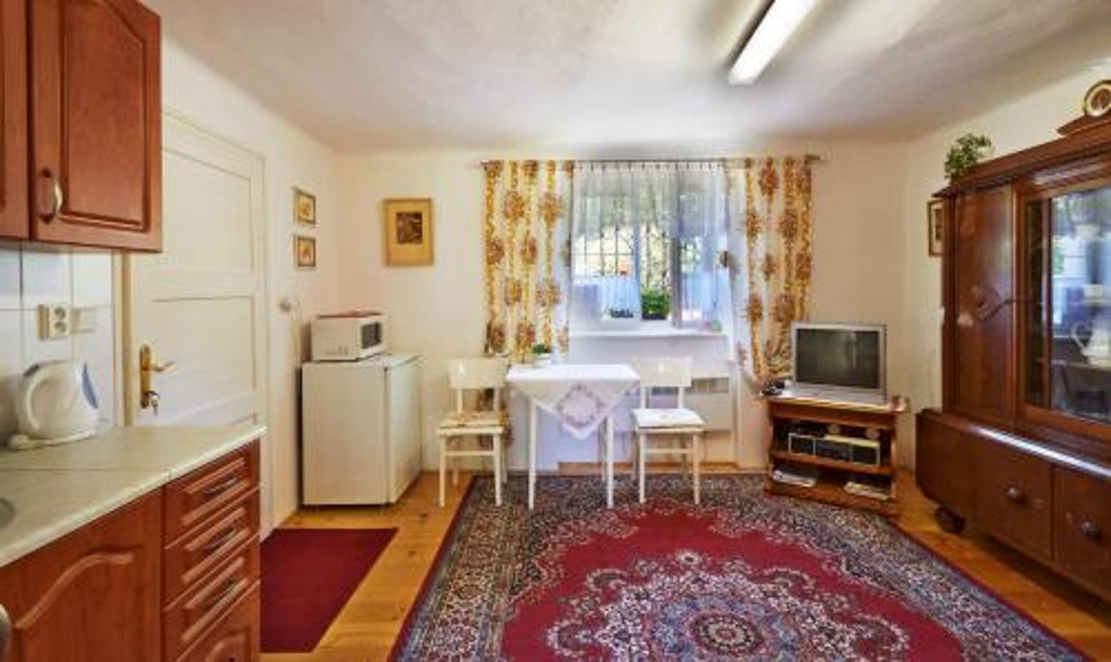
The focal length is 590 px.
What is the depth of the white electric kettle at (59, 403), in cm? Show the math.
Edges: (14, 403), (98, 403)
Actual size: about 22.9 cm
Size in the image = 98 - 14 = 84 px
Distance from the camera = focal length * actual size / size in the image = 590 * 22.9 / 84 = 160.8 cm
